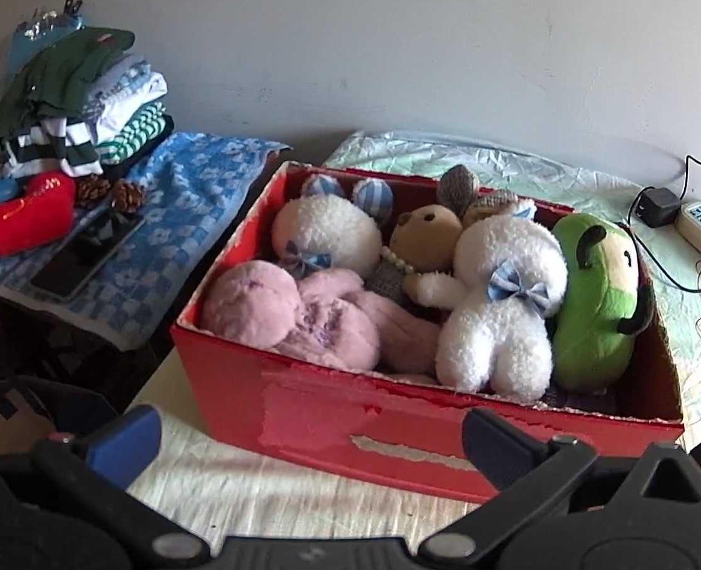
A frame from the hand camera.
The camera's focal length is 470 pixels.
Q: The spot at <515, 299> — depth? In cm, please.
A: 26.0cm
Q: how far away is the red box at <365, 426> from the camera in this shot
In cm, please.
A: 25.0cm
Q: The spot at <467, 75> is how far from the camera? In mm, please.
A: 605mm
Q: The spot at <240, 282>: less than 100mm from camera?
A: no
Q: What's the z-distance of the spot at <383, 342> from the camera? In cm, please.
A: 27.8cm
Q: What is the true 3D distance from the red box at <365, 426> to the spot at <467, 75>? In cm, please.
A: 54.2cm
